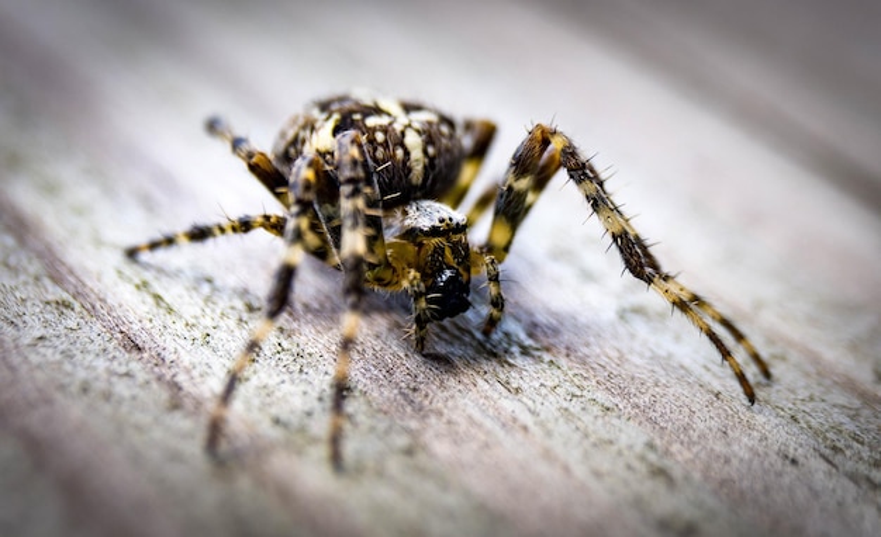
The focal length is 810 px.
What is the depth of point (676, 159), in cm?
5.5
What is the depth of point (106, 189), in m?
0.045
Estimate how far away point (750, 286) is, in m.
0.044
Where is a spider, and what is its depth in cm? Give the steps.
Location: (413, 224)
Opposite edges: (131, 246), (745, 336)
Size in pixels = √((745 - 131)² + (336 - 246)²) = 621 px
Real size ≈ 3.0 cm
Depth = focal length × real size / size in pixels = 810 × 3.0 / 621 = 3.9 cm
